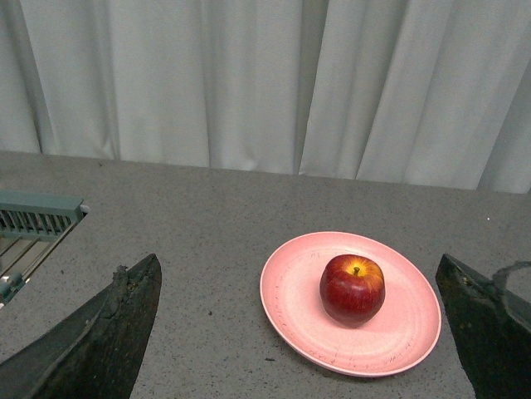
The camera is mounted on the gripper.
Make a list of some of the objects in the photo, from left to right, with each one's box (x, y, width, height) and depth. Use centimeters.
- white curtain: [0, 0, 531, 193], 62.6 cm
- green dish rack: [0, 190, 87, 118], 60.6 cm
- pink plate: [261, 232, 180, 145], 40.7 cm
- red apple: [319, 254, 66, 73], 37.2 cm

